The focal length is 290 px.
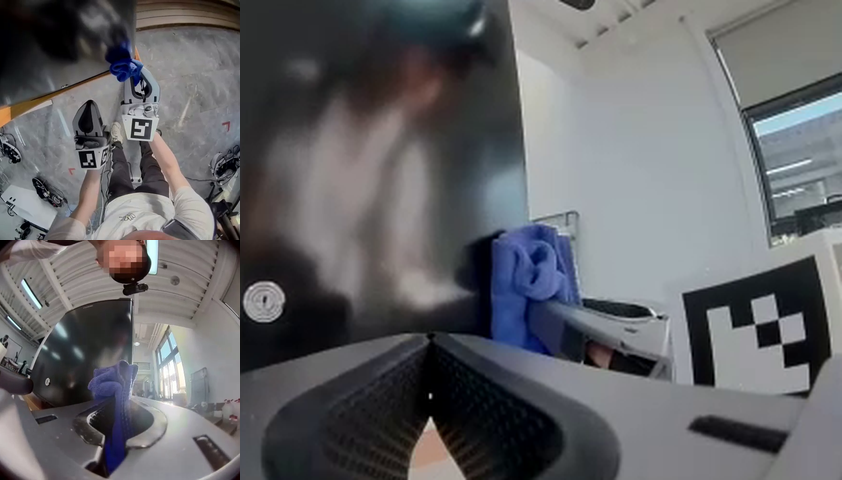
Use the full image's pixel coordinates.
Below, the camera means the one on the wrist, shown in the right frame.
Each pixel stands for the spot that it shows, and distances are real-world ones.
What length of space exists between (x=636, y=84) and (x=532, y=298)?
8.929 feet

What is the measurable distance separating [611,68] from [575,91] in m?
0.42

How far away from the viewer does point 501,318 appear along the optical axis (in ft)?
0.69

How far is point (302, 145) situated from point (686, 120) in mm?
2602

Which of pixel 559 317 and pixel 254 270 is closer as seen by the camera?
pixel 254 270

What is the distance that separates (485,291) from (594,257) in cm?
249.5

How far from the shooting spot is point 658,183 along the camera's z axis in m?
2.38

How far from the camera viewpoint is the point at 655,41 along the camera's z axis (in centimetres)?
225.0

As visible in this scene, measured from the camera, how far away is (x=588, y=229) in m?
2.71

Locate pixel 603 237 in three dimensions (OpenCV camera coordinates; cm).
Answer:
(53.6, -1.2, 263.2)

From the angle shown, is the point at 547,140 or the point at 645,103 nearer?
the point at 645,103

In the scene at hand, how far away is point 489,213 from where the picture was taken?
24.0 centimetres

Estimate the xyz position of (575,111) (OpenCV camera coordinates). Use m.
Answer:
(0.379, -1.226, 2.762)

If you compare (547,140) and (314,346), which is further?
(547,140)

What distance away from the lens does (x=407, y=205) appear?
0.18m

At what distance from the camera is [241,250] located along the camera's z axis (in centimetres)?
9.7

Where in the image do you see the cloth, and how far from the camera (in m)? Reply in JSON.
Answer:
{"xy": [532, 276], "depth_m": 0.209}

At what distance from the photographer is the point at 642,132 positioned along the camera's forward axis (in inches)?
95.15
